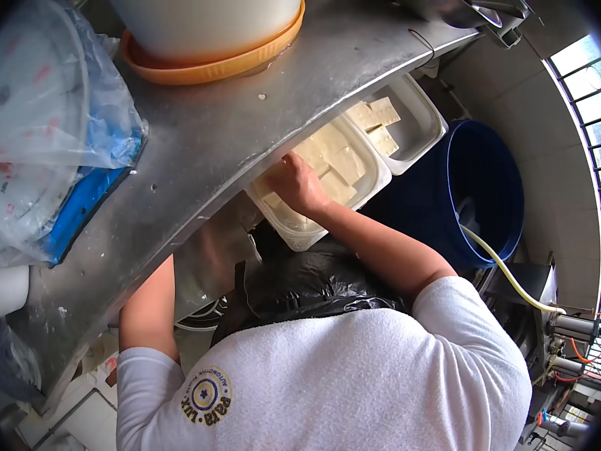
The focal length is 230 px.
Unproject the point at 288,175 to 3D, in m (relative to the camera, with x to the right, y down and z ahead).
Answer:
(-0.022, -0.093, 0.424)

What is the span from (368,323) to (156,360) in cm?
27.0

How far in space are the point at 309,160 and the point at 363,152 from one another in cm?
13.4

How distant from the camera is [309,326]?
0.231m

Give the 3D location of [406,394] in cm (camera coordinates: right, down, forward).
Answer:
(8.7, 13.5, 13.5)

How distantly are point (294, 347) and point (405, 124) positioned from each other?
679 mm

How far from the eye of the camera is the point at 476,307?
0.216 m

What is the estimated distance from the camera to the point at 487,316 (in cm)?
19.6

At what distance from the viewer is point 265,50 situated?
0.115m

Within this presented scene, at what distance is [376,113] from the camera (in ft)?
1.881

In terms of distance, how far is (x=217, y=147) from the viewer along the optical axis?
0.125 meters

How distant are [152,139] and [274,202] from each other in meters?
0.395

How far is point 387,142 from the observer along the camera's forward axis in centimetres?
57.7

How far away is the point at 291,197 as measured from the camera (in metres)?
0.434

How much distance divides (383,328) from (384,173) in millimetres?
402

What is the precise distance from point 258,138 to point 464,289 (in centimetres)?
32.1

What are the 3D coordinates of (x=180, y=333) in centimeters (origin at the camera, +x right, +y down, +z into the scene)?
(-83.0, 75.2, 132.8)

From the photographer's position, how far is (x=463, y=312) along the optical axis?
21.0cm
